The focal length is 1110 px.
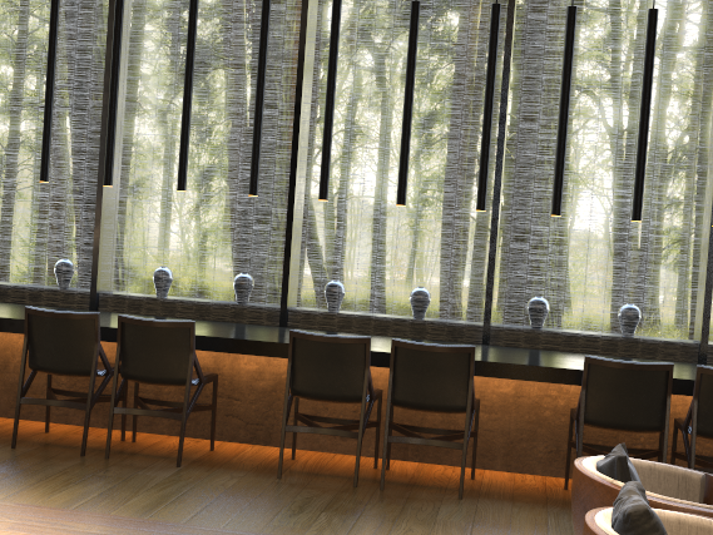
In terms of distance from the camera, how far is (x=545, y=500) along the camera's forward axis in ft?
20.0

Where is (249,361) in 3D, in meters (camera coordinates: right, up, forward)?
(-0.68, -0.60, 7.03)

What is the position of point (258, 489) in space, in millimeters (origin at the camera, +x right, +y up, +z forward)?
(-518, -1173, 5849)

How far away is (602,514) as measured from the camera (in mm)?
3308

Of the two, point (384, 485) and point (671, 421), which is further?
point (671, 421)

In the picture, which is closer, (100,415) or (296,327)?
(100,415)

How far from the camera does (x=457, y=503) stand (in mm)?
5888

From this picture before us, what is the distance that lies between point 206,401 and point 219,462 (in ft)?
2.40

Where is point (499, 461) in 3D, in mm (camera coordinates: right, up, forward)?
(871, -1186, 6796)

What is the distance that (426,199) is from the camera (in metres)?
21.1

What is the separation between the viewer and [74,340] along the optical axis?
641 cm

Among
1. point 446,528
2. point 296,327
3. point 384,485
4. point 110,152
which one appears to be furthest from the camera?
point 296,327

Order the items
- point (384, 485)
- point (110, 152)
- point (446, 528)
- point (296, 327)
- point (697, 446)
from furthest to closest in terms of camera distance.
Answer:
point (296, 327)
point (110, 152)
point (697, 446)
point (384, 485)
point (446, 528)

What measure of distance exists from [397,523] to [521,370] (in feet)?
4.75

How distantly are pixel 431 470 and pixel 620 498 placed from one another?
3432mm

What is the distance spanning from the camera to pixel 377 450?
6.58m

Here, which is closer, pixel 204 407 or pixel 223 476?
pixel 223 476

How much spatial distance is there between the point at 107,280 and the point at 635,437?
4131 mm

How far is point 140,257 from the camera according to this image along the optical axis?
22.0 m

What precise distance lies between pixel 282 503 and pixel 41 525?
4.12 ft

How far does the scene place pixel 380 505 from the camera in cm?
570

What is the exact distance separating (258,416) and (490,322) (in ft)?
6.34

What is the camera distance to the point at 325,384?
20.4 ft
